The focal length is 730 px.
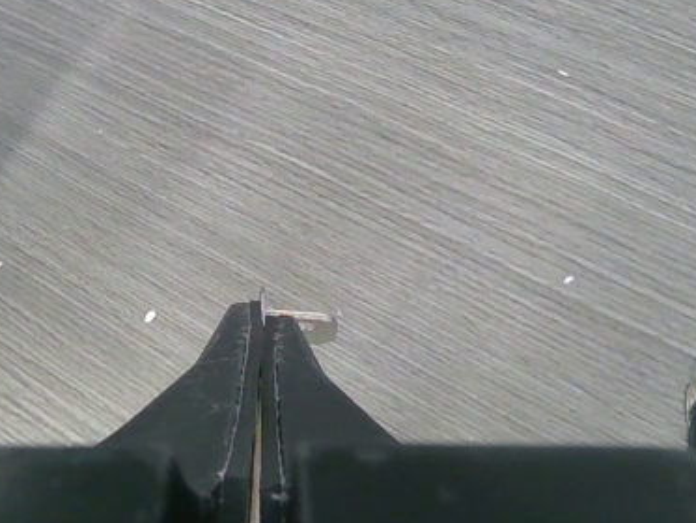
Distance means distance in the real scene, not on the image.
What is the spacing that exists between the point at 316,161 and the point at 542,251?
0.101 meters

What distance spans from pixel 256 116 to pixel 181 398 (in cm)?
25.1

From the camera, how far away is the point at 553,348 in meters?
0.290

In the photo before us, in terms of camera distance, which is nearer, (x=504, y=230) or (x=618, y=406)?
(x=618, y=406)

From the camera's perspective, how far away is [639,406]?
281 mm

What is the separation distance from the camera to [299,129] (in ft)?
1.069

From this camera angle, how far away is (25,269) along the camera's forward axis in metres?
0.322

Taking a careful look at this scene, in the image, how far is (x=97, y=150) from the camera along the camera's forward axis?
335 mm

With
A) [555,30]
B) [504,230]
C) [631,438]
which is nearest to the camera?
[631,438]

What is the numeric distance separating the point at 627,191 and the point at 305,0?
16.8 centimetres

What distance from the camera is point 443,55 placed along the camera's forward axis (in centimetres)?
32.8

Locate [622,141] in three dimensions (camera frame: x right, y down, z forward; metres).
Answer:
(0.111, -0.049, 0.308)

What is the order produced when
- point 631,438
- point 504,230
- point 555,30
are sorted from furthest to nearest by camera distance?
point 555,30
point 504,230
point 631,438

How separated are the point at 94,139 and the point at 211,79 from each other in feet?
0.206

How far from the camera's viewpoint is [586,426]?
28.1cm

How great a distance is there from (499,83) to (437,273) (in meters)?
0.089

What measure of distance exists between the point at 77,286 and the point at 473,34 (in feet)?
0.687

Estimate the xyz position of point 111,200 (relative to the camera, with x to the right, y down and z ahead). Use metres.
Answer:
(-0.109, -0.028, 0.327)

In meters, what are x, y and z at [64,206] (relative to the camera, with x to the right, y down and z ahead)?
(-0.132, -0.026, 0.329)

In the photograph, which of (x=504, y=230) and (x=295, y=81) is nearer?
(x=504, y=230)

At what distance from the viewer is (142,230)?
0.321m

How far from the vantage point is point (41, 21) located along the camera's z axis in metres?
0.359
